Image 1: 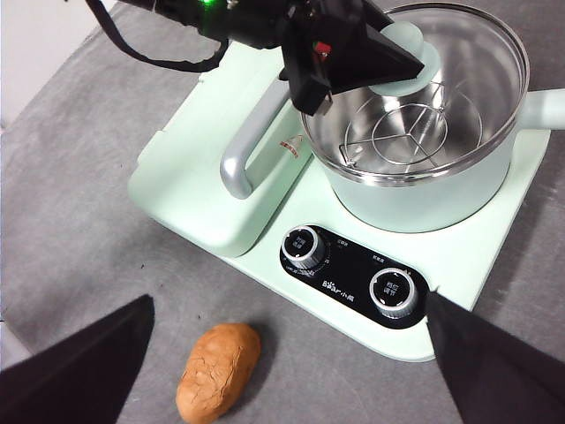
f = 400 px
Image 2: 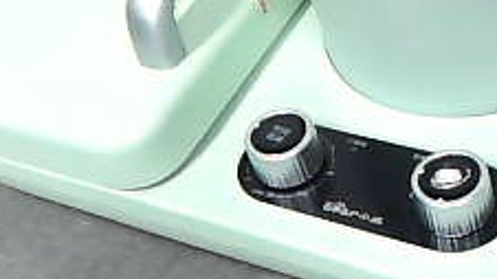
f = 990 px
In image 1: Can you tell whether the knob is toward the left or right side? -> right
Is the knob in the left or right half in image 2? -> right
